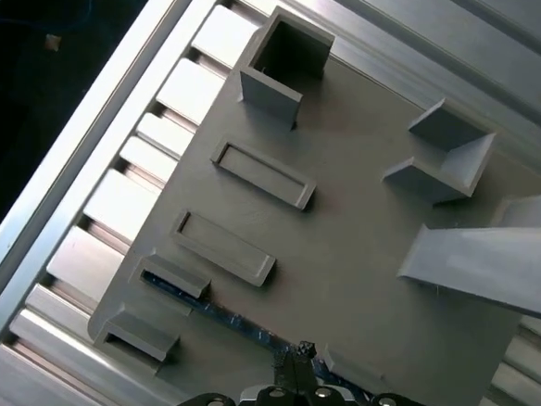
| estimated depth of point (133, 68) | 22 centimetres. |
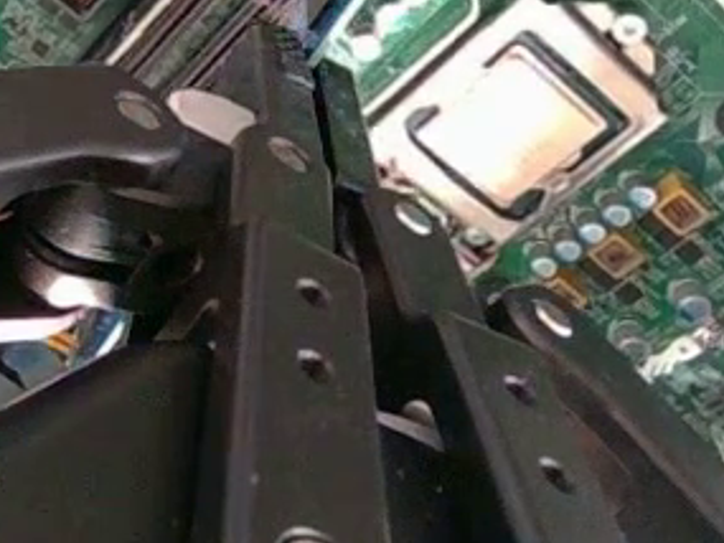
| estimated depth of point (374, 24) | 23 centimetres. |
